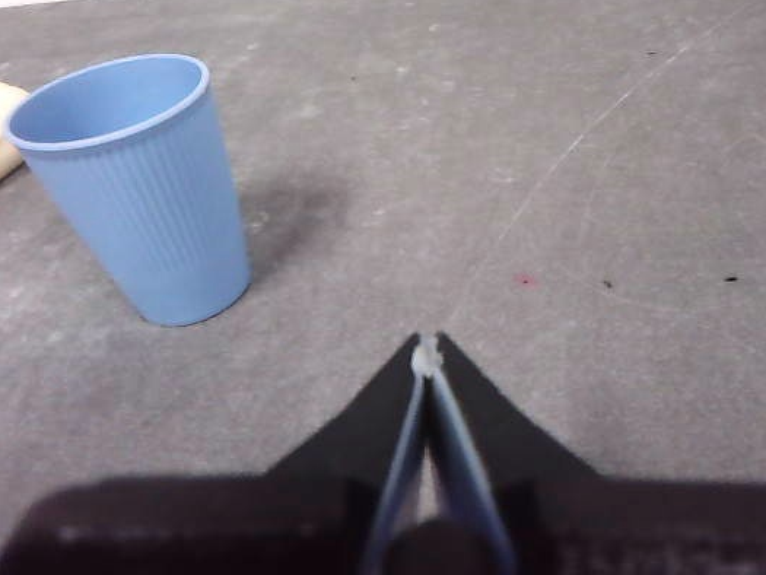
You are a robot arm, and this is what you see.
Question: What's the real length of the blue cup, longest dimension (mm)? A rough figure will do. Return JSON.
Answer: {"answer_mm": 121}

Question: Camera-to-blue cup range (mm)? A rough figure will do. Return JSON.
Answer: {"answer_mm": 244}

